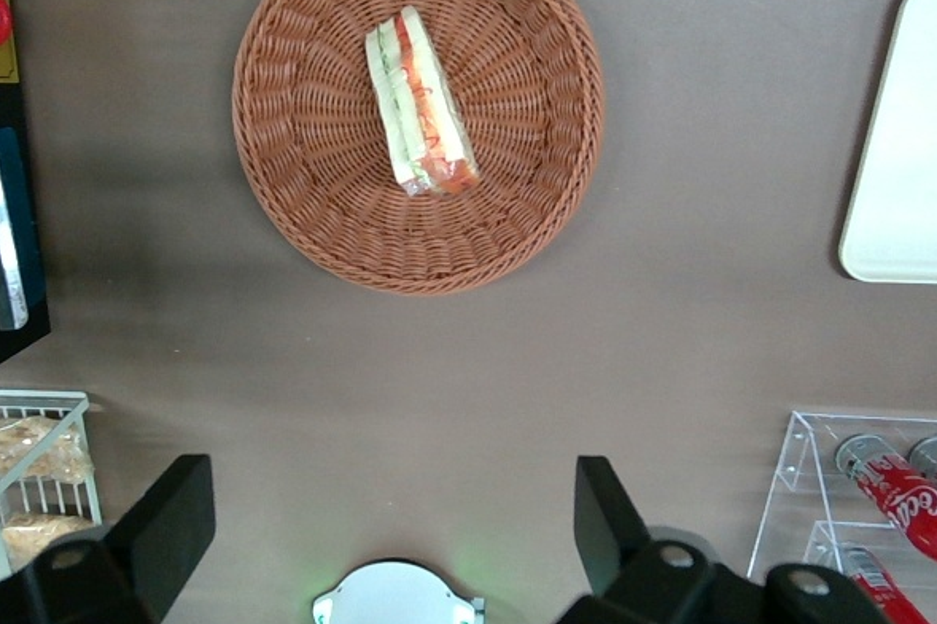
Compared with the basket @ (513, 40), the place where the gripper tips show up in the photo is lower.
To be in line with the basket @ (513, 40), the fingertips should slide 7 centimetres to the right.
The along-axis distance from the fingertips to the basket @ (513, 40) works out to 37 centimetres.
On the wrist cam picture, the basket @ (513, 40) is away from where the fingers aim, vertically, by 18 centimetres up.
